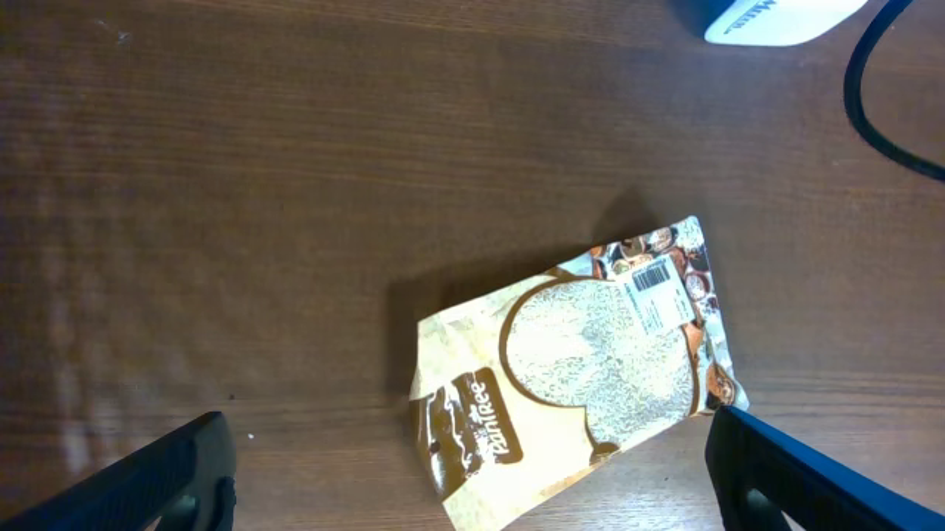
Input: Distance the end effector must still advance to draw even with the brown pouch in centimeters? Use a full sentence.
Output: The remaining forward travel before the fingers are even with the brown pouch is 19.5 cm.
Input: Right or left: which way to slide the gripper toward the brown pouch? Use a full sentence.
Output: With respect to the fingers, the brown pouch is located on the right.
